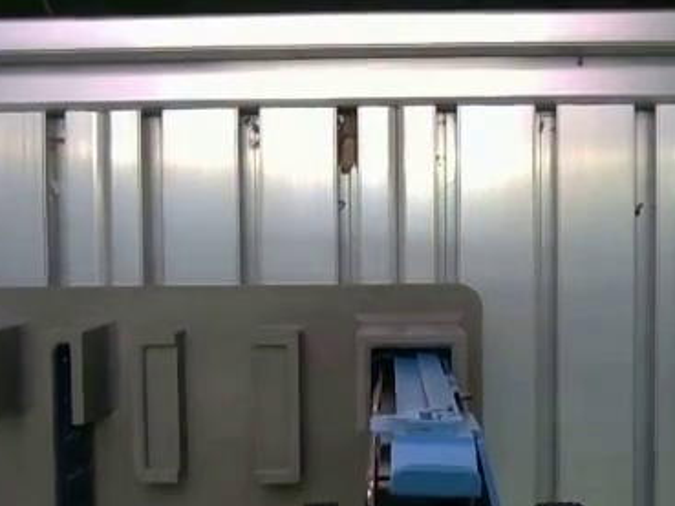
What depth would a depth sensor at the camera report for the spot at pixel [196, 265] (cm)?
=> ~30.1 centimeters
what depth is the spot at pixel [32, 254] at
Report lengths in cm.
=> ~30.8 centimeters
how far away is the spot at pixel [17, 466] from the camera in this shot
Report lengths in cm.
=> ~30.3 centimeters
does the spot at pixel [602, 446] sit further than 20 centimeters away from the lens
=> Yes
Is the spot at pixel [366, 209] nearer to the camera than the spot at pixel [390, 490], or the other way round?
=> The spot at pixel [390, 490]
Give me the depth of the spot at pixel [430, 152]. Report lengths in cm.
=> ~29.2 centimeters
